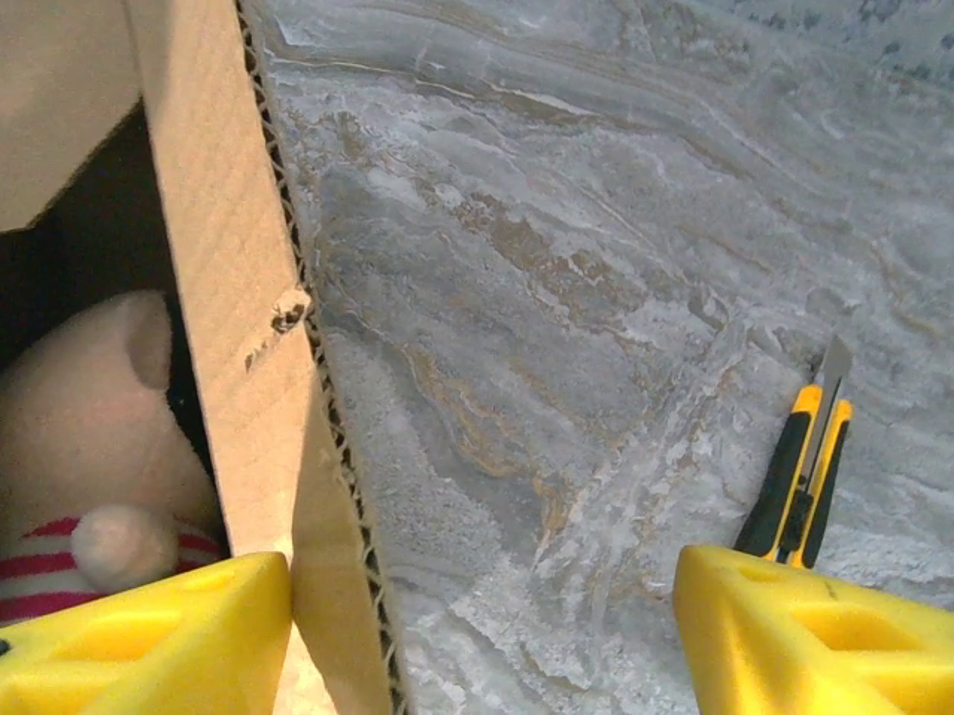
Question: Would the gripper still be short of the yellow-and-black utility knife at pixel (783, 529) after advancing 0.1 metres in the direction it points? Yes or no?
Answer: Yes.

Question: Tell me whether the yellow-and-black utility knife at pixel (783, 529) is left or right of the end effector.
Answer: Right.

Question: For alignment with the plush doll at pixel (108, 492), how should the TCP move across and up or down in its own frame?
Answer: 4.6 inches to the left, then 1.7 inches down.

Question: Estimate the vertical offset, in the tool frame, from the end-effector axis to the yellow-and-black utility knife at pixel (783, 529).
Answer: 5.5 inches down.

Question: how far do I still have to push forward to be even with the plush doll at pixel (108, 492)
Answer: 3.0 inches.

